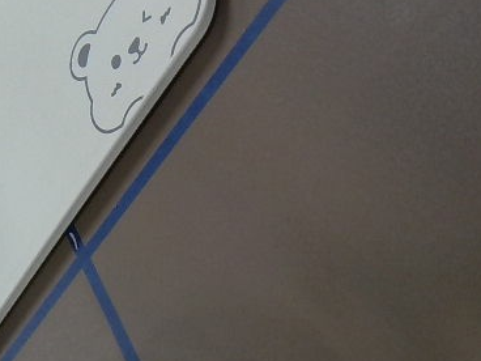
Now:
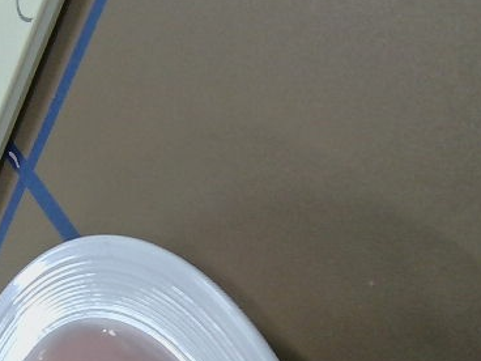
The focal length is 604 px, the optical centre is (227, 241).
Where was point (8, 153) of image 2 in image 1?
[68, 233]
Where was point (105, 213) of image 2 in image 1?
[148, 322]
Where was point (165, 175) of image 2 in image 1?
[200, 316]
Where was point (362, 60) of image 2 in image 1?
[352, 306]
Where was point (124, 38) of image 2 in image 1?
[182, 191]
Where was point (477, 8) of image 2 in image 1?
[429, 310]
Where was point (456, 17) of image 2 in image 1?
[416, 309]
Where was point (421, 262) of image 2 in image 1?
out of view
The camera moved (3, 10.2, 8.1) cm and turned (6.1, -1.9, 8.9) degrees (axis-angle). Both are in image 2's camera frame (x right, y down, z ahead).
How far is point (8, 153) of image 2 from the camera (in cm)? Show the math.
Match in image 1: (68, 233)
Lens distortion: small
With the camera's turn undone = (68, 233) rotated by (-6.1, 1.9, -8.9) degrees = (94, 320)
Shift in y = 320 - 153 = 167 px
Pixels from centre = 320 - 241 = 79 px
Depth = (focal length * move down - pixels from centre * move ahead) / shift = (604 * 10.2 - 79 * 8.1) / 167 = (6160.8 - 639.9) / 167 = 5520.9 / 167 = 33.1 cm
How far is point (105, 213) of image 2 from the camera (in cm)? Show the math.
Match in image 1: (148, 322)
Lens distortion: small
With the camera's turn undone = (148, 322) rotated by (-6.1, 1.9, -8.9) degrees = (186, 398)
Shift in y = 398 - 213 = 185 px
Pixels from centre = 398 - 241 = 157 px
Depth = (focal length * move down - pixels from centre * move ahead) / shift = (604 * 10.2 - 157 * 8.1) / 185 = (6160.8 - 1271.7) / 185 = 4889.1 / 185 = 26.4 cm
